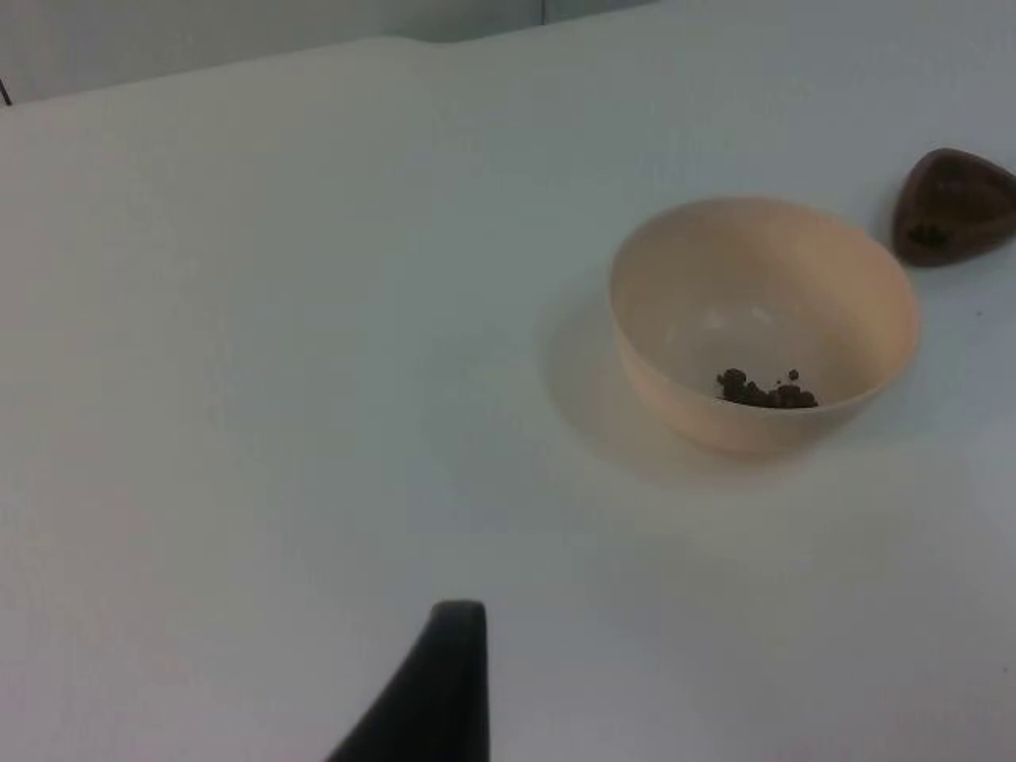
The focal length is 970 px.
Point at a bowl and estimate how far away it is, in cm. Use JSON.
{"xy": [764, 286], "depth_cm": 52.4}
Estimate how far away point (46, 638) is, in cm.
41.9
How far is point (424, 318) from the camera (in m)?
0.545
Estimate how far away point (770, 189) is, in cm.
61.9
